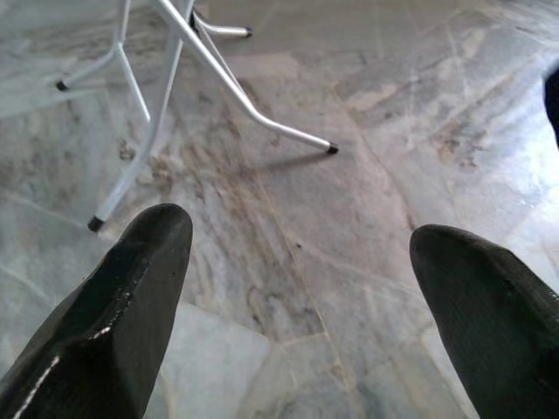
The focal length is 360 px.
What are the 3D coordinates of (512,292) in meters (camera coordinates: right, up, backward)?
(0.041, -0.015, -0.064)

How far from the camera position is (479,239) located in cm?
8.1

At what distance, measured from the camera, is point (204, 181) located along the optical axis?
879mm

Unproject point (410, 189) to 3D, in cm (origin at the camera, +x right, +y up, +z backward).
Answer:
(32.0, 5.0, -89.4)

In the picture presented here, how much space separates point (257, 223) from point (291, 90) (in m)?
0.46

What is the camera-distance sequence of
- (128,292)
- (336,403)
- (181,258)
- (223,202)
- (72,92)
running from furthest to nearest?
1. (72,92)
2. (223,202)
3. (336,403)
4. (181,258)
5. (128,292)

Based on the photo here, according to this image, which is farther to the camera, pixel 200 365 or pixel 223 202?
pixel 223 202

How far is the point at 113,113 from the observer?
38.37 inches

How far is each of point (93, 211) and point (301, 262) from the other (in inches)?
19.63

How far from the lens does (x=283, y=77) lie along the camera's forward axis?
108.9cm

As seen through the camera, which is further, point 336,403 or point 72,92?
point 72,92

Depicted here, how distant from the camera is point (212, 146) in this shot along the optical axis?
934mm

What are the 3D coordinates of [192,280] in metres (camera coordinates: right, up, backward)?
(-0.192, -0.151, -0.750)

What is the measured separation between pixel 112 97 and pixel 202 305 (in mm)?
675

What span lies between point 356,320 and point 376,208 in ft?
0.92

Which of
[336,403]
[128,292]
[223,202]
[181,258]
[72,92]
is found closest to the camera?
[128,292]

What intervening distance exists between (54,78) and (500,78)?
138.3 cm

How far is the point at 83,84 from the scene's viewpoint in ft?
3.38

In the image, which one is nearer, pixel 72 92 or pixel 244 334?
pixel 244 334

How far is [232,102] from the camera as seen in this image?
101.6 cm

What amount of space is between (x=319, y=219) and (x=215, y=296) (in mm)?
294

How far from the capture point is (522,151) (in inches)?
38.61

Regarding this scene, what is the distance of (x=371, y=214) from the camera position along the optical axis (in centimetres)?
85.2
